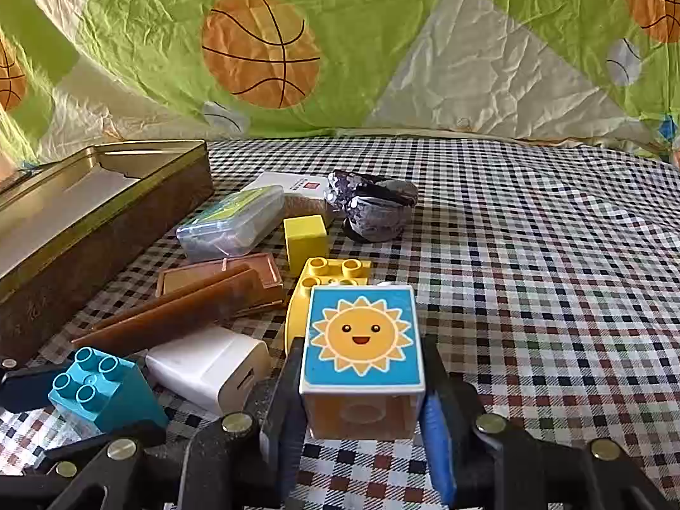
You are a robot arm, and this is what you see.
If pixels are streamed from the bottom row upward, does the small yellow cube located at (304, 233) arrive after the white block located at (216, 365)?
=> yes
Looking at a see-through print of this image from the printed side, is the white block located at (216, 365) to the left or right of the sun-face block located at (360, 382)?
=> left
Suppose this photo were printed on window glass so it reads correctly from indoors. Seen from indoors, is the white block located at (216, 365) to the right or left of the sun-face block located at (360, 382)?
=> left
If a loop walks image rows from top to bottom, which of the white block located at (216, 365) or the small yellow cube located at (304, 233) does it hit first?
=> the small yellow cube
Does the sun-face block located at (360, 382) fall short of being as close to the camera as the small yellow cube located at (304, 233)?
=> no
